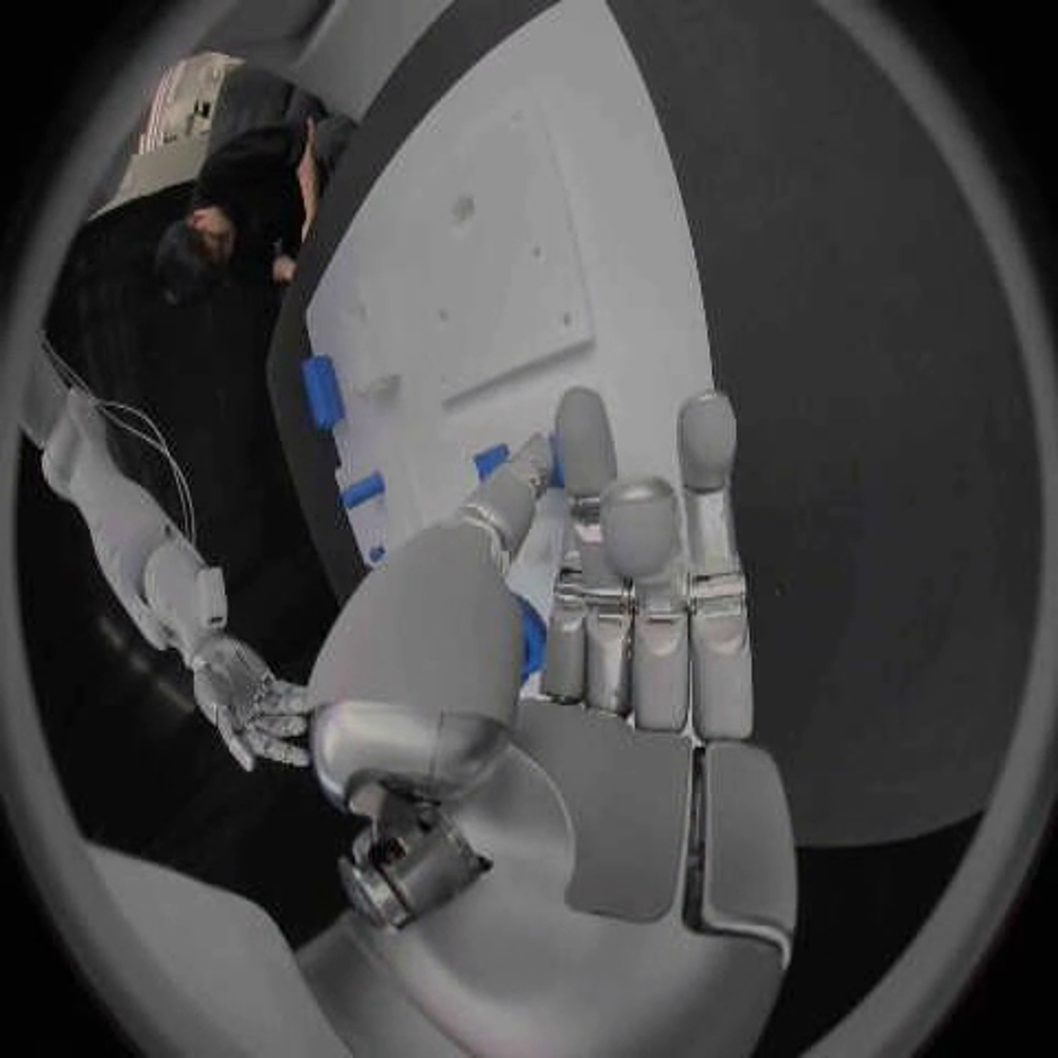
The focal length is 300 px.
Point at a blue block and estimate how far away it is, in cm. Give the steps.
Position in the image: (318, 373)
Edge pixels: (314, 357), (332, 429)
Size in the image = sqrt((332 - 314)^2 + (429 - 357)^2) = 74 px
Real size: about 6.7 cm
Distance = focal length * real size / size in the image = 300 * 6.7 / 74 = 27.2 cm
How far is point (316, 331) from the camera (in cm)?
26.7
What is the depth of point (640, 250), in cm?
10.2
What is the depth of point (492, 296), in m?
0.139
